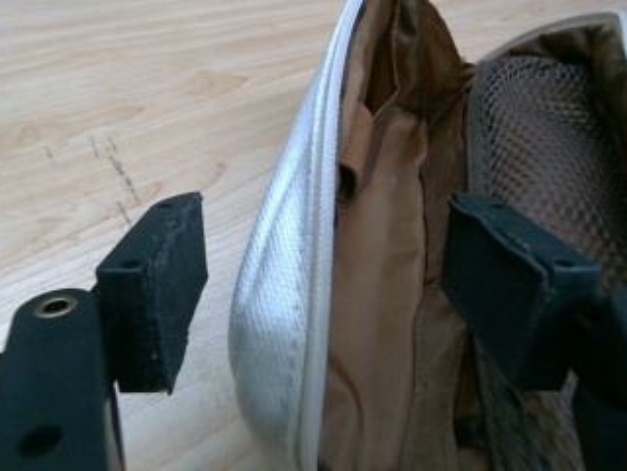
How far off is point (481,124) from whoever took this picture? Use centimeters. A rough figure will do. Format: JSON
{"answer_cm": 18}
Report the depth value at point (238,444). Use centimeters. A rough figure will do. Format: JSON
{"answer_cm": 14}
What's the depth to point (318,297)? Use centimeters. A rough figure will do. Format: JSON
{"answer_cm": 7}
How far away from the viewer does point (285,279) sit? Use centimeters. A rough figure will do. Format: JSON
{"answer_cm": 7}
